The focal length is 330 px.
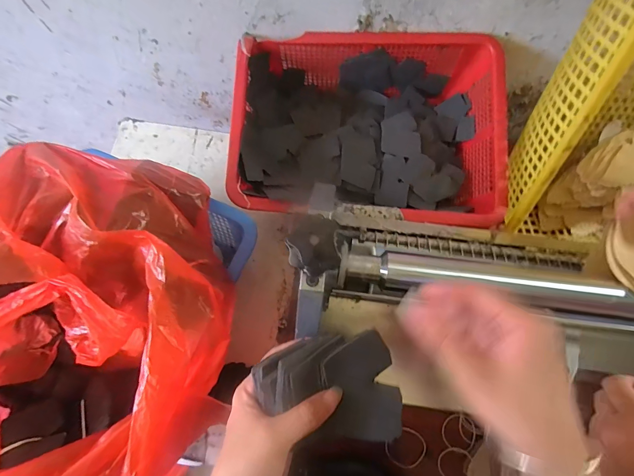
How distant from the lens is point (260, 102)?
540 millimetres

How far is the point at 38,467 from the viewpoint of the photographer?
0.992 ft

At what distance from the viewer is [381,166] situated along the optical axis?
1.739 ft

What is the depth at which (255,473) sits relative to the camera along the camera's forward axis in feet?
0.747

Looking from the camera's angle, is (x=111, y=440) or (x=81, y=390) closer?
(x=111, y=440)

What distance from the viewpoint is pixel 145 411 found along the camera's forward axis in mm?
284

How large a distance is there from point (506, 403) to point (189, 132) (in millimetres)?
636

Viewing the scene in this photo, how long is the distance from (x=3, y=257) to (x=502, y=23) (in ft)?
2.254

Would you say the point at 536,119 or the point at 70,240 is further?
the point at 536,119

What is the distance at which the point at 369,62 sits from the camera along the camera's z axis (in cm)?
54.6

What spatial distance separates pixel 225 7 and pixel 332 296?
0.442m

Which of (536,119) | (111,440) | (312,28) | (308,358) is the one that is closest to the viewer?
(308,358)

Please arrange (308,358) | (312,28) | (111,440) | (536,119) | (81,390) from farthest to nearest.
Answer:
(312,28), (536,119), (81,390), (111,440), (308,358)

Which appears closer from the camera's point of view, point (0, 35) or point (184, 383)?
point (184, 383)

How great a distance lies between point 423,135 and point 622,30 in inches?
9.62

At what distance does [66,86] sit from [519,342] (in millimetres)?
873

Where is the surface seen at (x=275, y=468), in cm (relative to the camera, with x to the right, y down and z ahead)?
(-2.9, 16.1, 23.3)

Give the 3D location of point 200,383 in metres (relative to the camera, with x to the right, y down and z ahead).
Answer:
(-0.117, 0.146, 0.335)

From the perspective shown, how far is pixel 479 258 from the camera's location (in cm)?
39.9

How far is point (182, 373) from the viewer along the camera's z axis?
12.15 inches

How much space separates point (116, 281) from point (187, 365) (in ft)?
0.398

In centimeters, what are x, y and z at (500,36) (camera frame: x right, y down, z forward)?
(28.3, -31.0, 51.4)

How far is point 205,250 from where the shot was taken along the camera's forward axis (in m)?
0.401
